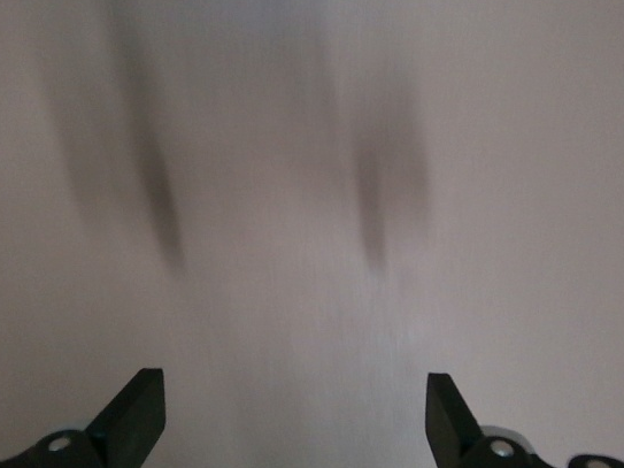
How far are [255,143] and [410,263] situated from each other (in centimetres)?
8.9

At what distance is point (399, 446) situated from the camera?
0.232 metres

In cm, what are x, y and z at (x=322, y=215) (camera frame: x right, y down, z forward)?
(0.5, -0.8, 20.2)

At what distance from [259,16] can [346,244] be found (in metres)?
0.104

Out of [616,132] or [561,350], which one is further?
[561,350]

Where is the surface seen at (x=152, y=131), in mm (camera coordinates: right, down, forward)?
(-69, -44, 194)

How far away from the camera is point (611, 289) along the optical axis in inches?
8.14

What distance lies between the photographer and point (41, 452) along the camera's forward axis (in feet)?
0.339

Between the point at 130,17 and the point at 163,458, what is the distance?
0.703ft

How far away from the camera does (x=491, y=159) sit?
19.3 centimetres

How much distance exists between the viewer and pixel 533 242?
0.202m

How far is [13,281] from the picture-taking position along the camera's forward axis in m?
0.213

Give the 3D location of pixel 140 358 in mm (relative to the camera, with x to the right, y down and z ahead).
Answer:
(-84, 61, 222)

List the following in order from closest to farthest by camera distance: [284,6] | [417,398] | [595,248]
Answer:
[284,6] → [595,248] → [417,398]

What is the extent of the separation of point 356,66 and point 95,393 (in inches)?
7.98

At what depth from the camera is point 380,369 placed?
221mm

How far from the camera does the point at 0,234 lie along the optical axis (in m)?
0.208

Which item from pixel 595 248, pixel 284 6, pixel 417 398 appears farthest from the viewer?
pixel 417 398

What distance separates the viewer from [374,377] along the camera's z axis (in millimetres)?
222

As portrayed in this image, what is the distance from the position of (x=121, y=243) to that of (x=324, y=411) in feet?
0.424

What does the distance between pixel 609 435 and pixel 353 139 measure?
0.203m

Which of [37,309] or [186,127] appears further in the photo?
[37,309]

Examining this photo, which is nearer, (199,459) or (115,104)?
(115,104)
